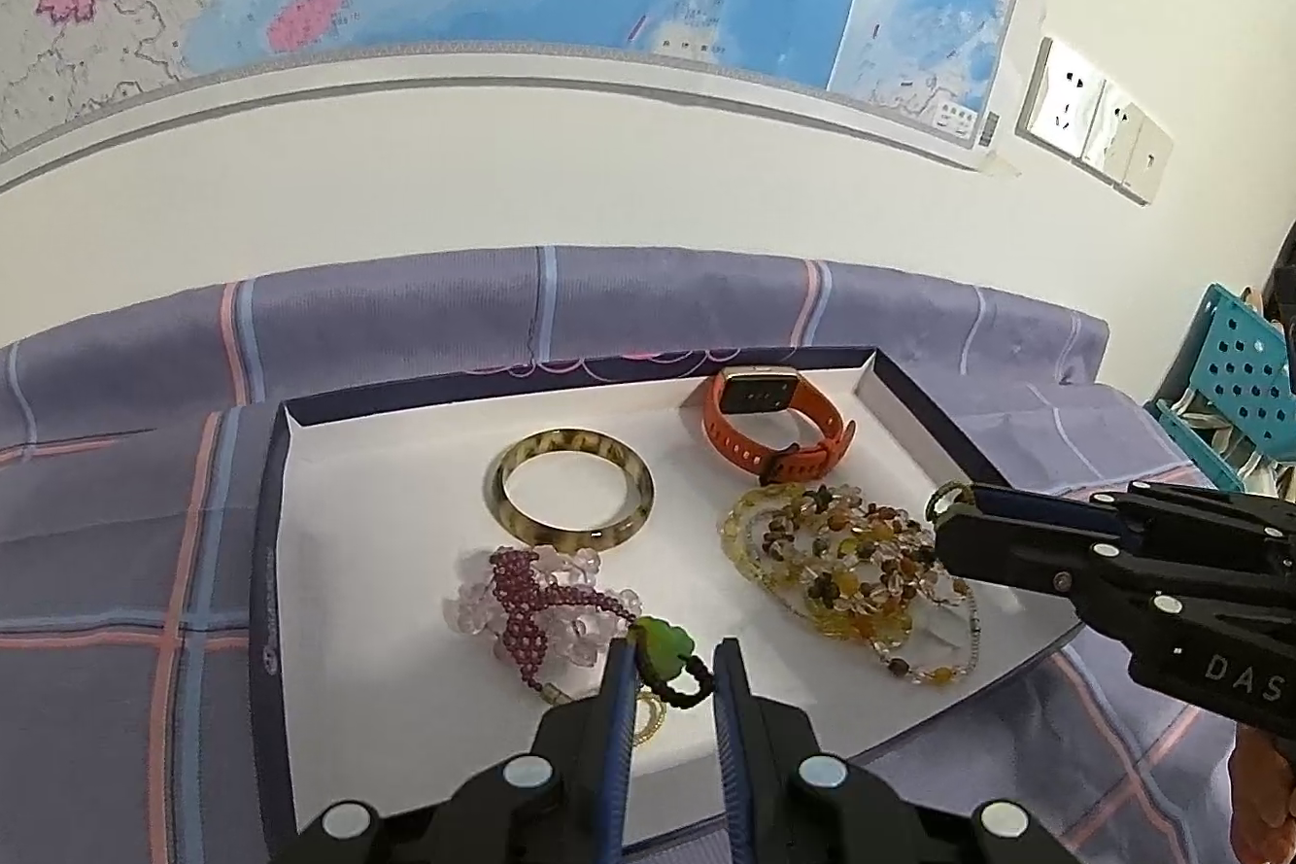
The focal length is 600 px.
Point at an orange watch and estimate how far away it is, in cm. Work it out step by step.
Location: (744, 390)
Edge pixels: (714, 377), (830, 469)
Size in pixels = √((830 − 714)² + (469 − 377)²) = 148 px
Actual size ≈ 6.8 cm
Distance from the camera = focal length × actual size ÷ size in pixels = 600 × 6.8 ÷ 148 = 27.6 cm
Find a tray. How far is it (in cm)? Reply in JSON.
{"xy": [377, 706], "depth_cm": 15.6}
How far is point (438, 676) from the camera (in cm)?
16.8
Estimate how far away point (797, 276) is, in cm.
34.8
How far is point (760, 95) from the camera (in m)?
0.271
